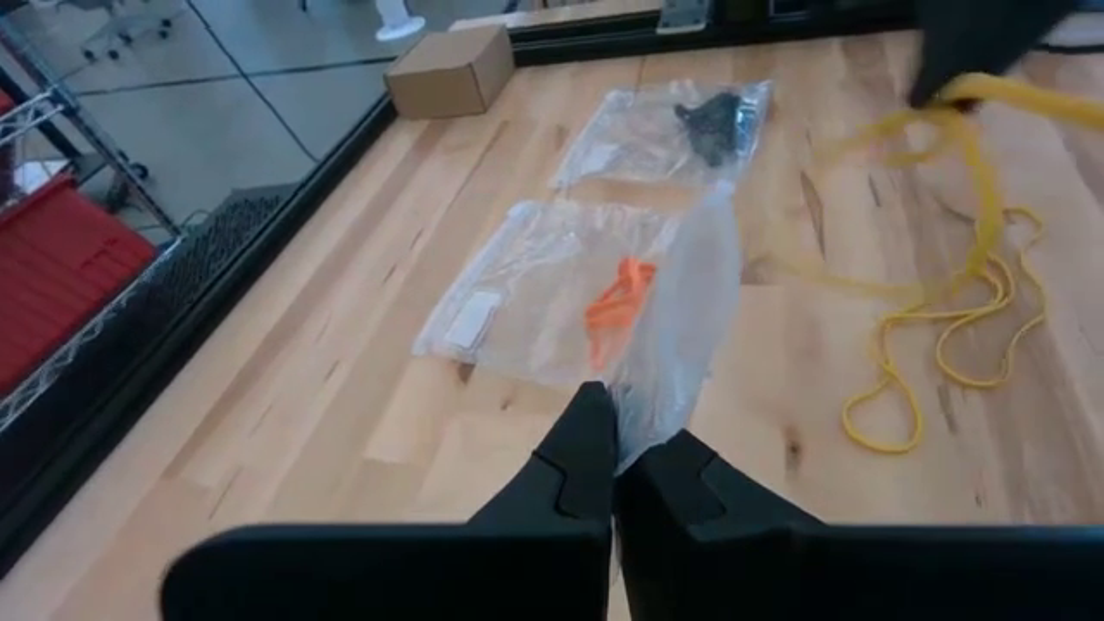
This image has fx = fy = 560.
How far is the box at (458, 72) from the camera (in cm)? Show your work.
True size: about 14.2 cm
Edges: (385, 82), (513, 65)
Apparent size = sqrt((513 - 385)^2 + (82 - 65)^2) = 129 px
Distance = focal length * true size / apparent size = 560 * 14.2 / 129 = 61.6 cm
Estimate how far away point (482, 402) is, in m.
0.324
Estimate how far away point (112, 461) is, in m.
0.354
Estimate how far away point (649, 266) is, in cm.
36.4
